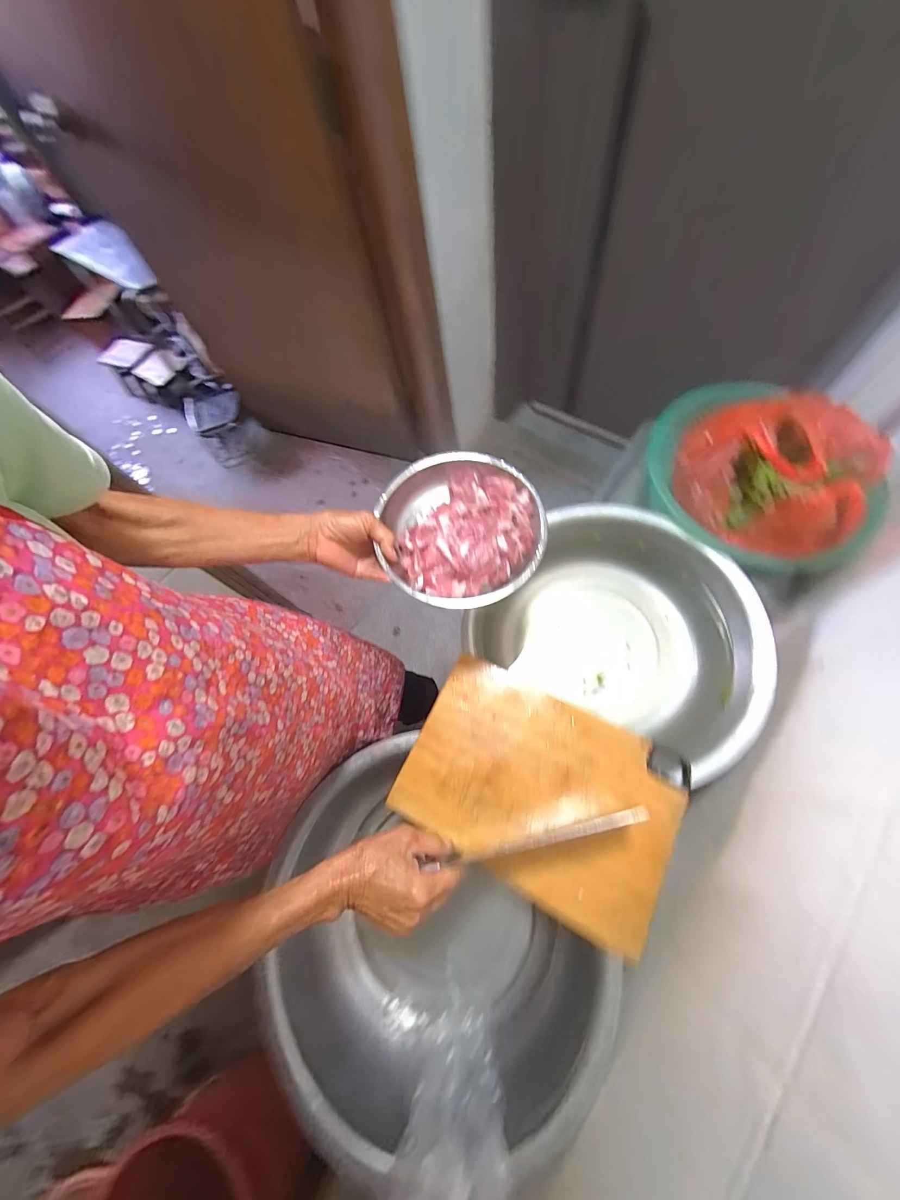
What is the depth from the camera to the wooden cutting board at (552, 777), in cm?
49.2
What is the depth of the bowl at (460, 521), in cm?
47.5
